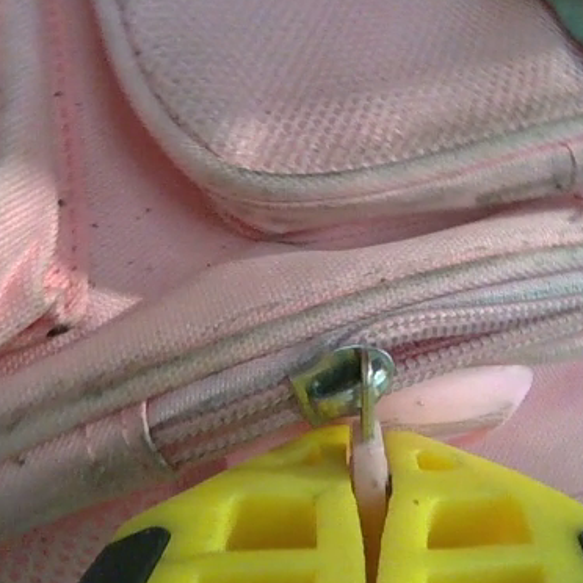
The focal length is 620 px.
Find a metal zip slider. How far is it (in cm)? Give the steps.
Position in the image: (329, 389)
Edge pixels: (299, 399), (394, 363)
Size in pixels = sqrt((394 - 299)^2 + (399 - 363)^2) = 102 px
Physical size: about 1.5 cm
Depth = focal length * physical size / size in pixels = 620 * 1.5 / 102 = 9.1 cm
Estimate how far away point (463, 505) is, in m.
0.071
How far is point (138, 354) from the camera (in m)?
0.095
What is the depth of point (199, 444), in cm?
9.6
